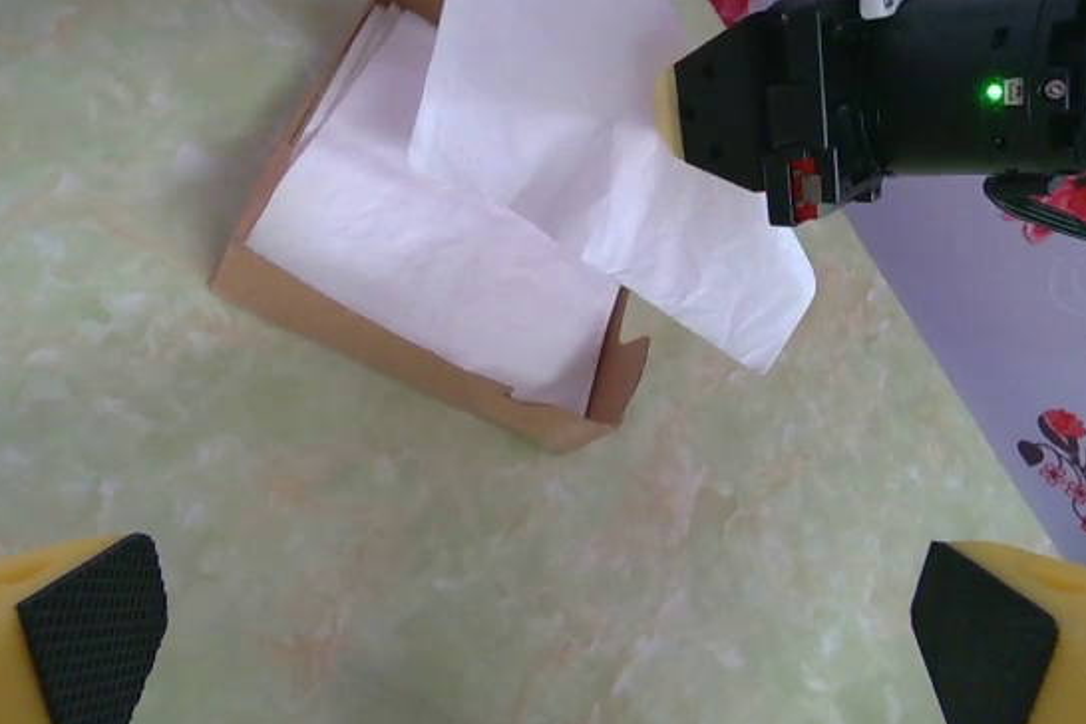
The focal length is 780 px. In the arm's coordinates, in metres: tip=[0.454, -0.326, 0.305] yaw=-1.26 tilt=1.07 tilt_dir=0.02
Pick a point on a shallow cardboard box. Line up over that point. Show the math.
Shallow cardboard box: at (251, 283)
Spot straight below the gripper: (213, 639)
Gap right in the picture ≈ -0.017 m, after correcting for the viewing angle (in raw pixels, the point is right of the landing spot)
Gap up in the picture ≈ 0.146 m
Picture right, in the arm's axes = (cos(yaw), sin(yaw)) = (cos(-1.26), sin(-1.26)) = (0.306, -0.952)
Picture up, in the arm's axes = (-sin(yaw), cos(yaw)) = (0.952, 0.306)
Move = gap right · picture right + gap up · picture up = -0.017 · (0.306, -0.952) + 0.146 · (0.952, 0.306) = (0.134, 0.061) m
Target = tip + move = (0.454, -0.326) + (0.134, 0.061) = (0.588, -0.265) m
Distance to move = √(0.134² + 0.061²) = 0.147 m
Lined up already (within 0.02 m)? 0.147 ≥ 0.02, so no
